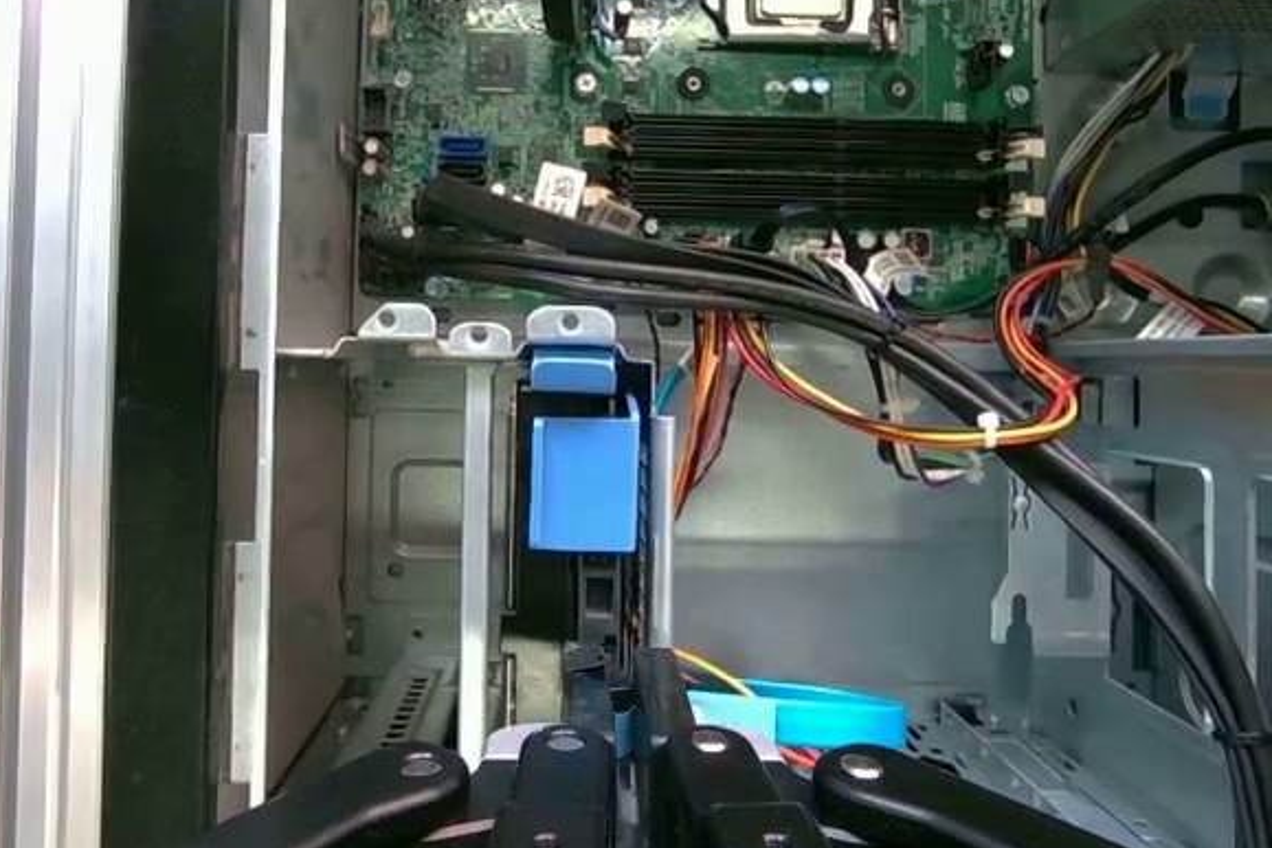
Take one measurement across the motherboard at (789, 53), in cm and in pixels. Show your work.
Physical span ≈ 24.8 cm
Edges: (365, 53), (1033, 53)
Apparent span = 1033 - 365 = 668 px
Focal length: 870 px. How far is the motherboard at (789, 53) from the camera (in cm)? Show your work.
Depth = focal length × physical span / apparent span = 870 × 24.8 / 668 = 32.3 cm
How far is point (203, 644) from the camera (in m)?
0.15
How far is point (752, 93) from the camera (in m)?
0.32
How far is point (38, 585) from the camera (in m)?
0.32
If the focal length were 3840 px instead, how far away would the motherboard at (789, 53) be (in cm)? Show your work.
Depth = focal length × physical span / apparent span = 3840 × 24.8 / 668 = 142.6 cm
